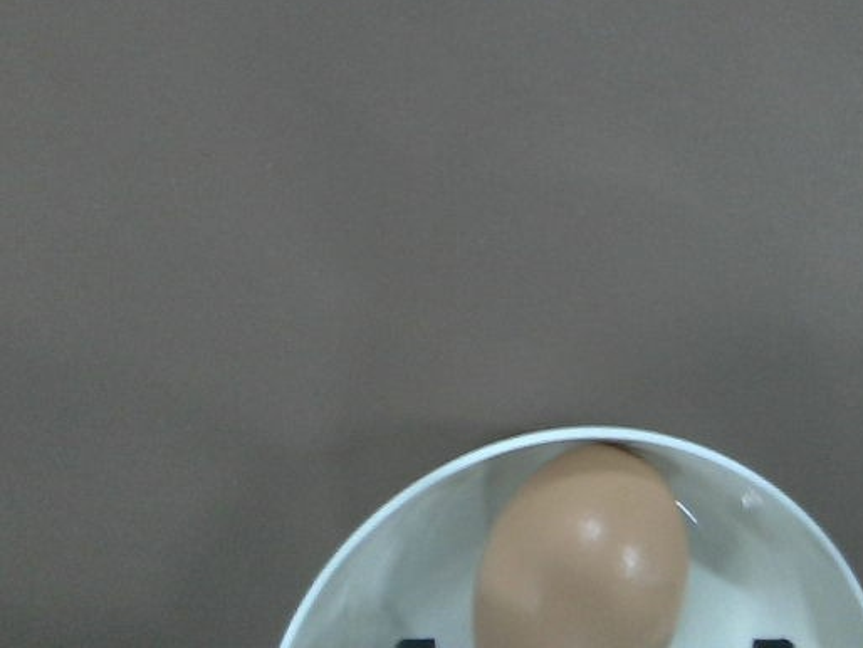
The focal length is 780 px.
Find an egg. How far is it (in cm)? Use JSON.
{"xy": [588, 556], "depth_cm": 15.4}
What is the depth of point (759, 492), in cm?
15.3
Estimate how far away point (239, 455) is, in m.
0.183
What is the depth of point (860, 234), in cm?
20.0
